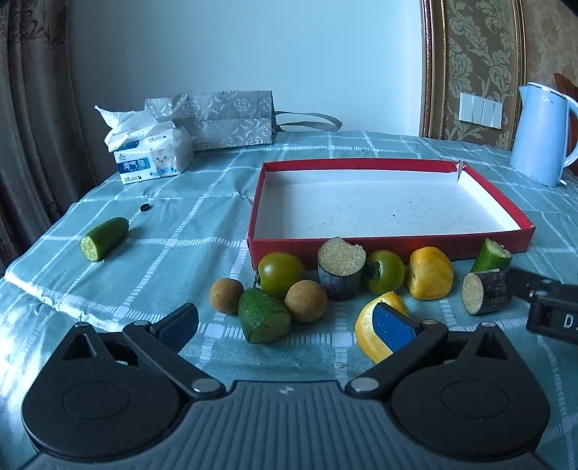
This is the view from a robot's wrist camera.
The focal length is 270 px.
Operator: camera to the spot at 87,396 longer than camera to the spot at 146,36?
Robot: no
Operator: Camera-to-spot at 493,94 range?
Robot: about 22.2 inches
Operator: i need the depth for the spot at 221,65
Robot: about 27.4 inches
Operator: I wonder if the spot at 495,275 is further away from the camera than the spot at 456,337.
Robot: yes
